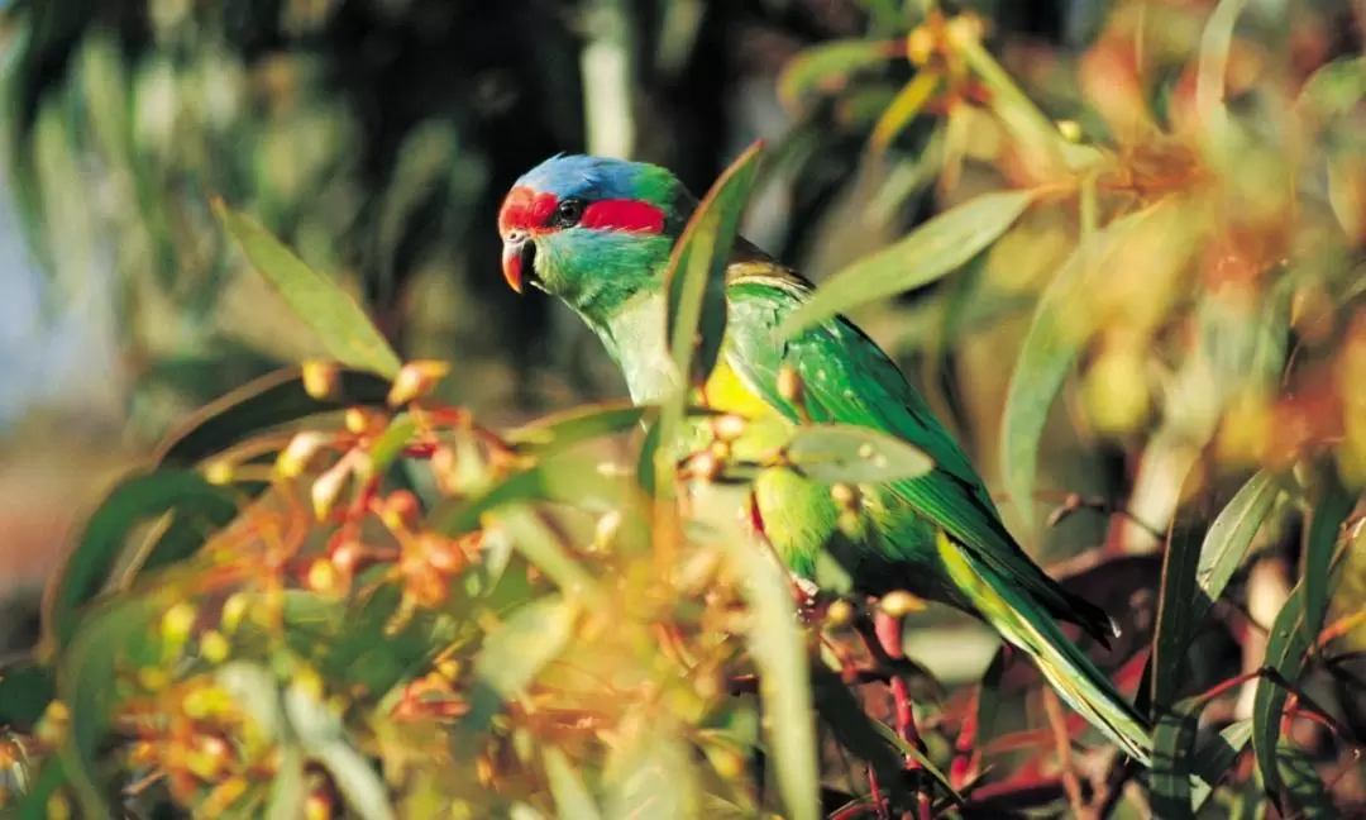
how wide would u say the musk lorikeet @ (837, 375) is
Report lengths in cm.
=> Approximately 5.0 centimetres.
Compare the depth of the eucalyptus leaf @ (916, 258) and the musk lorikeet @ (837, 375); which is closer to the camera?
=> Closer: the eucalyptus leaf
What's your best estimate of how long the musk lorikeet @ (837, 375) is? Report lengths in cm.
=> My estimate is 21.5 centimetres.
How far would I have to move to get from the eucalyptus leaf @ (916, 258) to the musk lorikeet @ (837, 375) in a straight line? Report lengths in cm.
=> It's about 13.1 centimetres.
